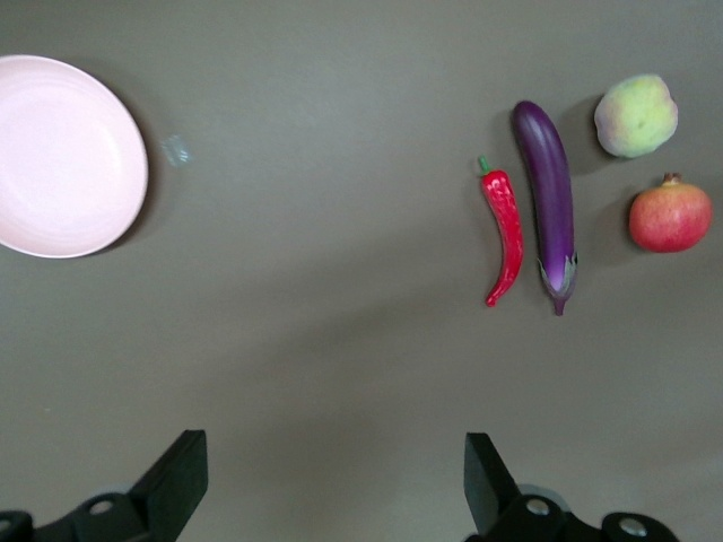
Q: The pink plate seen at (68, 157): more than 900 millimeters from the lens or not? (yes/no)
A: no
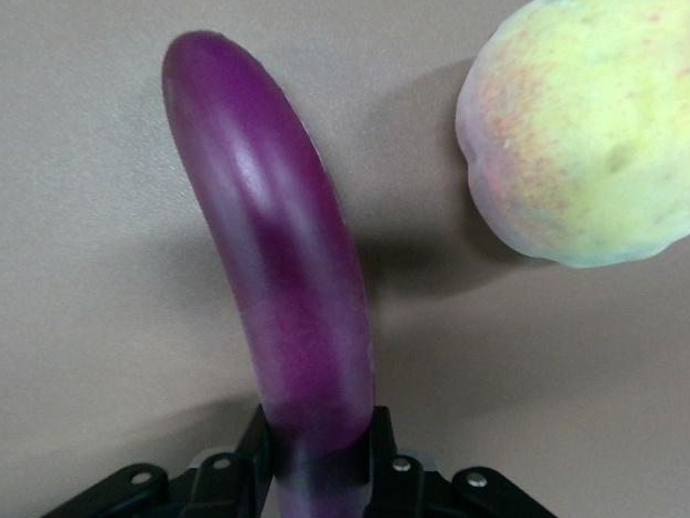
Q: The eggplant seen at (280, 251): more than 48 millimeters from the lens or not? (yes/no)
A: yes
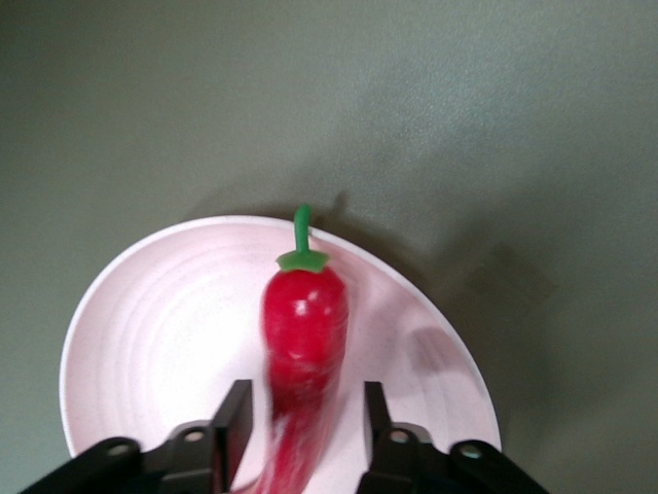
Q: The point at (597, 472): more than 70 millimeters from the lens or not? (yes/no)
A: yes
